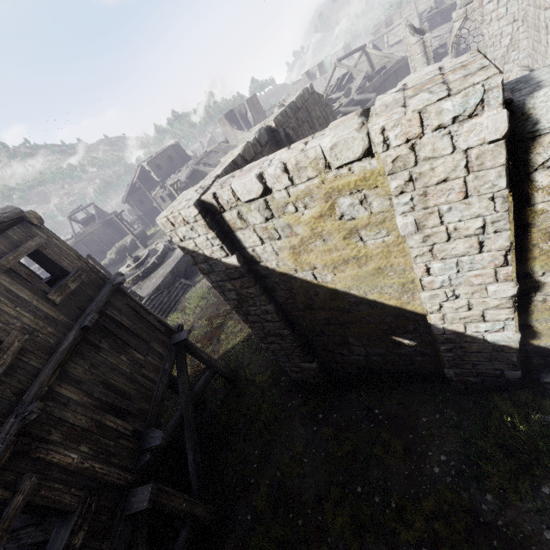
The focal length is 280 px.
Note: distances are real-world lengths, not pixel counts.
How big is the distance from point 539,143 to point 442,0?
66866 millimetres

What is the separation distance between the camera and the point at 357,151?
3945 mm

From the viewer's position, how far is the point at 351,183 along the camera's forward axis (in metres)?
4.28

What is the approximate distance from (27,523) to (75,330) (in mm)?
5029

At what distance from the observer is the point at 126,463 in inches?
247

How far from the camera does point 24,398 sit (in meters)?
5.21

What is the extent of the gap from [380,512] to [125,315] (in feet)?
27.0

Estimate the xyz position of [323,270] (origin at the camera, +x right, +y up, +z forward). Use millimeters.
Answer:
(1021, 99, 5781)

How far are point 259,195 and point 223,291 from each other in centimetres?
305

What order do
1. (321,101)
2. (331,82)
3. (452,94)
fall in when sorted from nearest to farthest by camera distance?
(452,94) < (321,101) < (331,82)

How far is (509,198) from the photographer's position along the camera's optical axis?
3518 millimetres

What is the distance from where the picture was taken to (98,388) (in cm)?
649

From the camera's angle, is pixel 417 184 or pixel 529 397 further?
pixel 529 397

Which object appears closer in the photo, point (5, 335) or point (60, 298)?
point (5, 335)

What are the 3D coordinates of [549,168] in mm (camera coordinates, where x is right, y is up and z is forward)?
(3417, 1331, 3422)

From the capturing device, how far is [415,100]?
329 cm

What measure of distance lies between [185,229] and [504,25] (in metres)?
21.7

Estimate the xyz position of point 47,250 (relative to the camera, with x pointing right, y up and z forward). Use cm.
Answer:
(-579, 62, 700)

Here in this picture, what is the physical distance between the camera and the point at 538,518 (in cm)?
457

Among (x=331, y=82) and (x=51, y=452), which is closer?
(x=51, y=452)

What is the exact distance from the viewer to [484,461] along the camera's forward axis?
5512 millimetres

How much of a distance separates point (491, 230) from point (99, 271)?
9309mm

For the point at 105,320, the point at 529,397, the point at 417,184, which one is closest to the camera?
the point at 417,184
